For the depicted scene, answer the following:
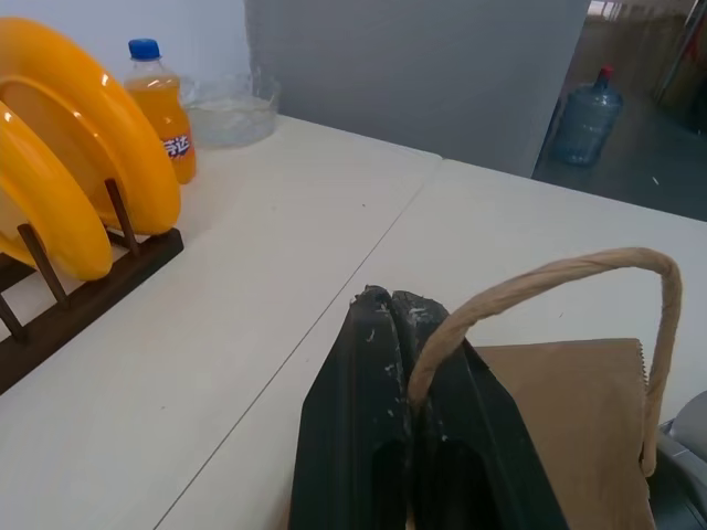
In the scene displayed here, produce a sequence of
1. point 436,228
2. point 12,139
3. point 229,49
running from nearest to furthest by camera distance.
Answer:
1. point 12,139
2. point 436,228
3. point 229,49

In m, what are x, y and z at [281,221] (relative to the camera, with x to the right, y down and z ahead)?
(-0.079, -0.052, 0.476)

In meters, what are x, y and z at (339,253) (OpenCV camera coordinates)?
(-0.014, -0.015, 0.437)

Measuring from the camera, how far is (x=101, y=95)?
11.59 inches

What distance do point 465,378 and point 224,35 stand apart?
793 mm

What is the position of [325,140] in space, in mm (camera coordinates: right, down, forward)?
(-42, -190, 647)

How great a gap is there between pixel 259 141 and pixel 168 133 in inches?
6.81

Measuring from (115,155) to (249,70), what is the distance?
21.18 inches

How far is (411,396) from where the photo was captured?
0.063 meters

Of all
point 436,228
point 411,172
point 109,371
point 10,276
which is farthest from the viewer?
point 411,172

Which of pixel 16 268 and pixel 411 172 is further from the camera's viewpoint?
pixel 411 172

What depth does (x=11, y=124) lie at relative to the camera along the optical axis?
0.244 m

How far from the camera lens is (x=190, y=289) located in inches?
15.30

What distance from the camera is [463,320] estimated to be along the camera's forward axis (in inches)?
2.65

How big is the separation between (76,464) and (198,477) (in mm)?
77

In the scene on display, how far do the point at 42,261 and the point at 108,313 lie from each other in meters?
0.073

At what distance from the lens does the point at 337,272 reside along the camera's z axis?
1.364 ft

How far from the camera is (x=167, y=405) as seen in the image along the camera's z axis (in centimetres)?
30.0

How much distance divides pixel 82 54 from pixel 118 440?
25.8 cm

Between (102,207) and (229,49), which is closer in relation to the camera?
(102,207)

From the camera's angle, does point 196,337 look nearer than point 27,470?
No

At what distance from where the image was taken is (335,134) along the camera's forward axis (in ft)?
2.184

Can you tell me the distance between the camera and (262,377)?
0.321 meters
